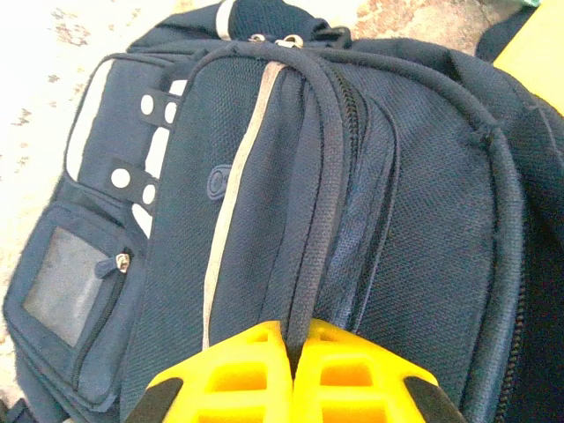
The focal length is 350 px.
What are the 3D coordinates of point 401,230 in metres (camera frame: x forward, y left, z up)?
(0.105, -0.037, -0.006)

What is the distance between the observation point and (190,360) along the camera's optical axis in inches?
2.76

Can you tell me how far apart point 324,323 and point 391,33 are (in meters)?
0.30

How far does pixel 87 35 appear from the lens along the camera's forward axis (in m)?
0.39

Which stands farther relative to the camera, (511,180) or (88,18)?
(88,18)

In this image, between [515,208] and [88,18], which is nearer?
[515,208]

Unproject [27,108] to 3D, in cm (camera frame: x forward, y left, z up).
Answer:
(39.8, 29.4, 11.9)

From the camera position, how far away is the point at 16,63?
368 mm

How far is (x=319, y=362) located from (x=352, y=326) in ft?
0.10

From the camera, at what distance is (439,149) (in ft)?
0.36

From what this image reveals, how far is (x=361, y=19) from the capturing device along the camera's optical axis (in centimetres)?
31.5

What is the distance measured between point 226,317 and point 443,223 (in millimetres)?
74

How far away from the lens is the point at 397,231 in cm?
10.5

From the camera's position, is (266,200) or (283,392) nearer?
(283,392)

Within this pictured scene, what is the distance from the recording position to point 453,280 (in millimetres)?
97

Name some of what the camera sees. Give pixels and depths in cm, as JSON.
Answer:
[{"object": "backpack", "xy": [265, 176], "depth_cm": 11.0}]

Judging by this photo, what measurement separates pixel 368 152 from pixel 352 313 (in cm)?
4.6

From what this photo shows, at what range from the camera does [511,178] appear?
0.317 feet
